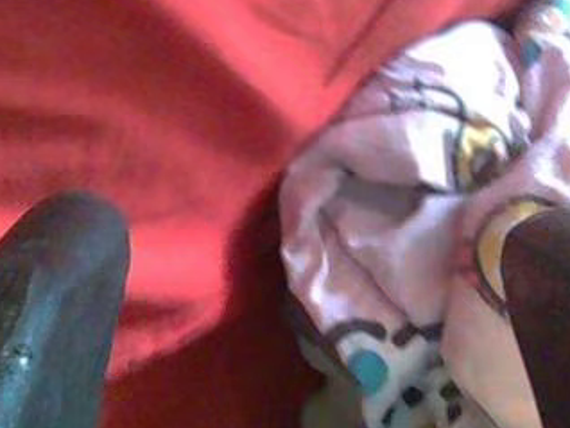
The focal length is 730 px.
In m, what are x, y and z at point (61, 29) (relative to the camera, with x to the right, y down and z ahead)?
(-0.053, -0.044, 0.168)

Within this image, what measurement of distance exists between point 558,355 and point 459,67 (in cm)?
39.4

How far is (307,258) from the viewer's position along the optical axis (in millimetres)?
422

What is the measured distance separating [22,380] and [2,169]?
0.143 meters

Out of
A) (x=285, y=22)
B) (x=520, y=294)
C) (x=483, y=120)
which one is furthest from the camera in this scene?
(x=483, y=120)

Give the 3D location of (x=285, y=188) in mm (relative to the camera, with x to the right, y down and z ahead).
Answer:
(-1, -15, 429)

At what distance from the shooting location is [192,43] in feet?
0.679

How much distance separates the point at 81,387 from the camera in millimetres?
79

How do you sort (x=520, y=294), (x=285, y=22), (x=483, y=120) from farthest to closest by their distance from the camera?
(x=483, y=120) → (x=285, y=22) → (x=520, y=294)

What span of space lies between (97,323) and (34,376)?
0.021 metres

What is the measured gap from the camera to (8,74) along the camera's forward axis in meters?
0.169

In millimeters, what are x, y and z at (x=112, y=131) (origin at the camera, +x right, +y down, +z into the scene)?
(-53, -25, 217)

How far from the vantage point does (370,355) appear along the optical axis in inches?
15.81

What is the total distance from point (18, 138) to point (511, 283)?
0.446 feet

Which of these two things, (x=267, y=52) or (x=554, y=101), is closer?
(x=267, y=52)

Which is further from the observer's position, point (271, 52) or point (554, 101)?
point (554, 101)

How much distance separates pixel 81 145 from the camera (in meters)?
0.210

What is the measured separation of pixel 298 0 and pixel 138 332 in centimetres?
18.5

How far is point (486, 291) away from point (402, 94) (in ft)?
0.414

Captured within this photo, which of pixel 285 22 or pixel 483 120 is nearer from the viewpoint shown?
pixel 285 22

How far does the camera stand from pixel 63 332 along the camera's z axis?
0.072 metres

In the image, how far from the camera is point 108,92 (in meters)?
0.199

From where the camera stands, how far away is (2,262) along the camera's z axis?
0.077m
